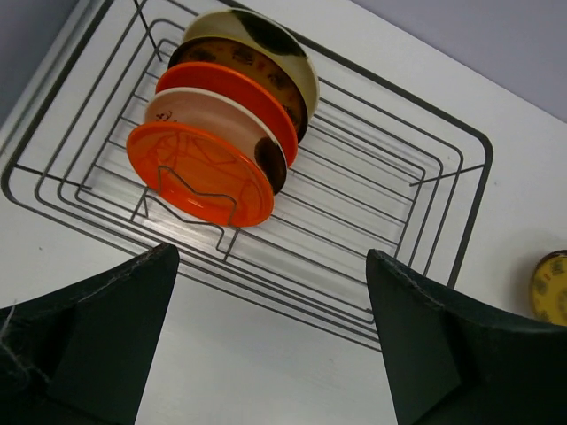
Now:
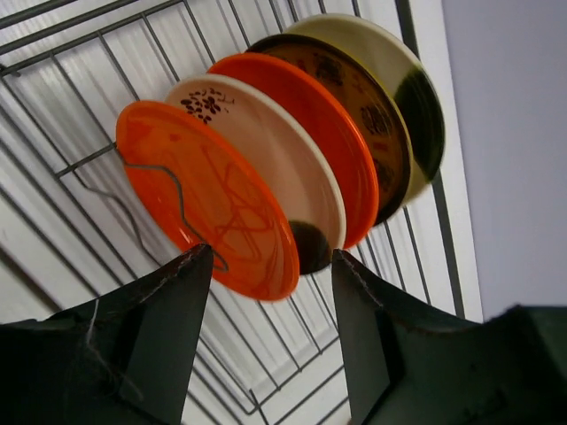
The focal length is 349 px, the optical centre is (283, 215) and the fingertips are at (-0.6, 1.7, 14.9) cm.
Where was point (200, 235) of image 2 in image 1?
[208, 194]
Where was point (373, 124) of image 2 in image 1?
[245, 59]
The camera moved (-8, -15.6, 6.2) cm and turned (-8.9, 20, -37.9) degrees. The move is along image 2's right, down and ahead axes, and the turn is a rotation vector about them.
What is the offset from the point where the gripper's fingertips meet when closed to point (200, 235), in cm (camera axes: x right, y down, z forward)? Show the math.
In image 1: (208, 194)
Lens distortion: small
With the camera's turn undone = (208, 194) rotated by (8.9, -20, 37.9) degrees = (124, 42)
Disparity in y = 42 - 235 = -193 px
Pixels from centre = 42 - 215 = -173 px
Depth = (focal length · move down - pixels from centre · move ahead) / disparity = (349 · (-15.6) - (-173) · 6.2) / (-193) = (-5444.4 - (-1072.6)) / (-193) = -4371.8 / (-193) = 22.7 cm
Right of the camera = (x - centre x) · depth / focal length = (200 - 283) · 22.7 / 349 = -5.4 cm
Down from the camera = (y - centre y) · depth / focal length = (235 - 215) · 22.7 / 349 = 1.3 cm
From the fingertips = (right, down, depth) - fingertips = (-5.4, 1.3, 22.7) - (-0.6, 1.7, 14.9) = (-4.8, -0.4, 7.8) cm
Between the fingers? no
